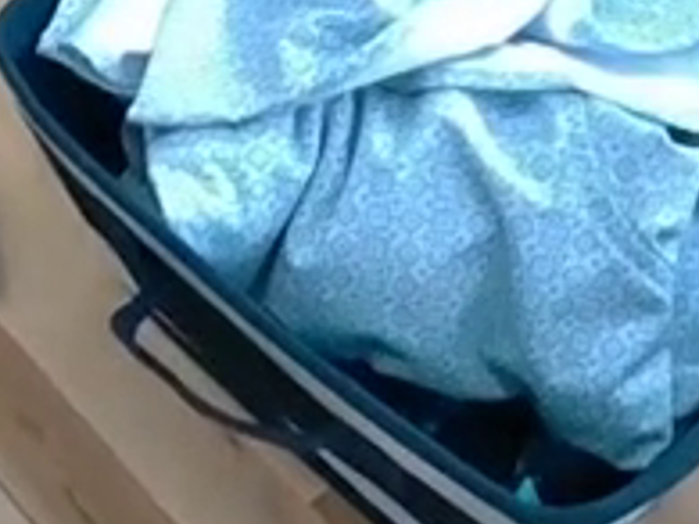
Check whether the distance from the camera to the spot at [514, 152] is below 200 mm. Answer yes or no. no
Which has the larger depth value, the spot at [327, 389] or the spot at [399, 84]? spot at [399, 84]
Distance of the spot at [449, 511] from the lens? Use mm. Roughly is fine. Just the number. 353
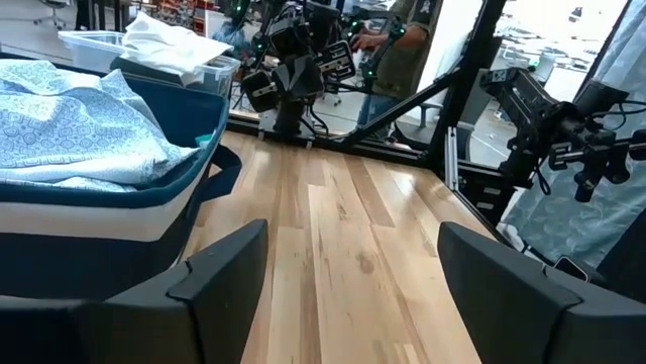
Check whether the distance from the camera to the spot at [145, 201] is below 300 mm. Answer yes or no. yes
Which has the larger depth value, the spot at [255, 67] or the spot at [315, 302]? spot at [255, 67]
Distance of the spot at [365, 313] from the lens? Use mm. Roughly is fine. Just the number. 302
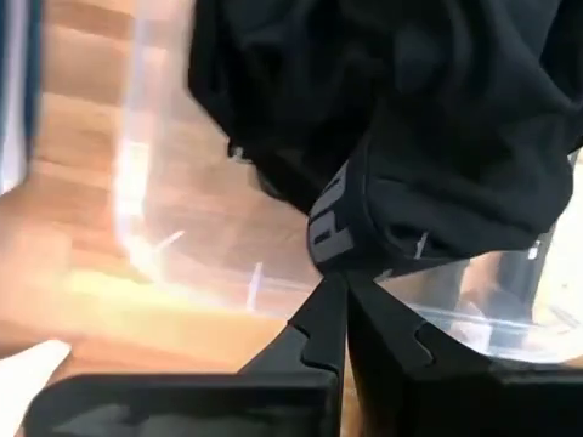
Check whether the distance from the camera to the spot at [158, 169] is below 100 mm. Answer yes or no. no
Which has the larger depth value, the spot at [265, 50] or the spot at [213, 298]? spot at [213, 298]
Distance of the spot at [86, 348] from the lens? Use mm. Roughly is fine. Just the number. 306
